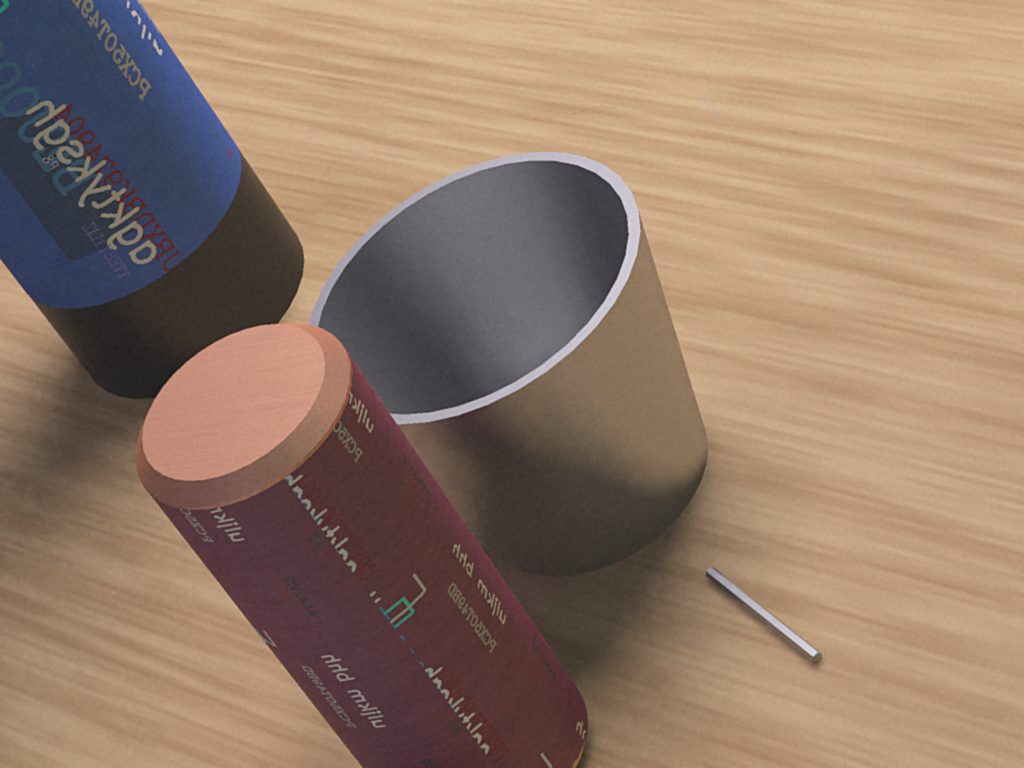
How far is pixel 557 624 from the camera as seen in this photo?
776 millimetres

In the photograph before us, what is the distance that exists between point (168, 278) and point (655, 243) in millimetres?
141

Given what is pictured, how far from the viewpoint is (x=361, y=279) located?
790 mm

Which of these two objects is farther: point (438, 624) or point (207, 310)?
point (207, 310)

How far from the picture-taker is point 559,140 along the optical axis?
0.92 m

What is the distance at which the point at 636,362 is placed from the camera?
745 mm

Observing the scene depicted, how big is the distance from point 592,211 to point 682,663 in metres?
0.12

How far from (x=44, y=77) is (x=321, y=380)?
21.4cm

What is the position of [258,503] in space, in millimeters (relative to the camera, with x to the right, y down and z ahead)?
(-54, 25, 654)

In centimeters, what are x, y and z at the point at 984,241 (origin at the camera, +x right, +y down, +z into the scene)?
(12.3, -3.7, 80.4)

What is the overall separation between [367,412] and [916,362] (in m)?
0.18

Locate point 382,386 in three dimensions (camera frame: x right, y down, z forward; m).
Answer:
(-0.033, 0.001, 0.789)

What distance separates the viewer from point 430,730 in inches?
27.75

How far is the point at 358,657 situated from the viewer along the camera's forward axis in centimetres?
68.7

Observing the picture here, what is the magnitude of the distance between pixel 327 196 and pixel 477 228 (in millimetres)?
157

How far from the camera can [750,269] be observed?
83.7 centimetres

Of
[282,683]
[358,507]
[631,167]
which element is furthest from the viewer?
[631,167]

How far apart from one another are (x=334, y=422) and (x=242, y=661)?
17.8cm

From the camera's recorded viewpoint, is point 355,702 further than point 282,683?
No

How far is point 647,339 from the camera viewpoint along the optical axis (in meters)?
0.75

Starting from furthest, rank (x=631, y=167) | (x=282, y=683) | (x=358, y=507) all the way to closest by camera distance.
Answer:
(x=631, y=167)
(x=282, y=683)
(x=358, y=507)

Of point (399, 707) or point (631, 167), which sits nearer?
point (399, 707)

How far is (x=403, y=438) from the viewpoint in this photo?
68.5 centimetres
